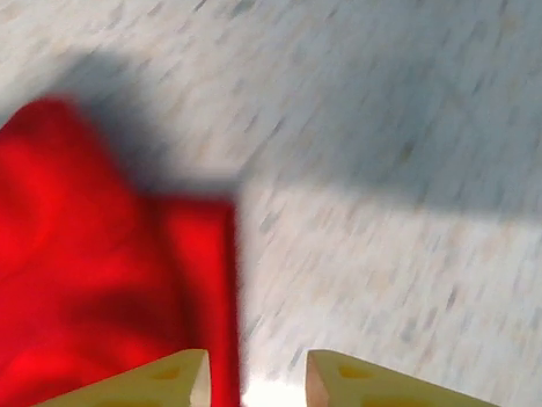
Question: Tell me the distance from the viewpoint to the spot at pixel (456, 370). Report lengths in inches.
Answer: It's roughly 5.2 in from the lens.

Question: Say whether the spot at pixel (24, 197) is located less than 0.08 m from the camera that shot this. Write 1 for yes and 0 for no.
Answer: 0

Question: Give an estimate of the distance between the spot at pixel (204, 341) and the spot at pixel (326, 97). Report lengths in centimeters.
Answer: Looks like 8.1 cm.

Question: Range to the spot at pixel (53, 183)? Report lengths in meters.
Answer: 0.120 m from the camera.

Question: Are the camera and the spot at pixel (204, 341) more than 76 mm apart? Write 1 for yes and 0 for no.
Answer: 1

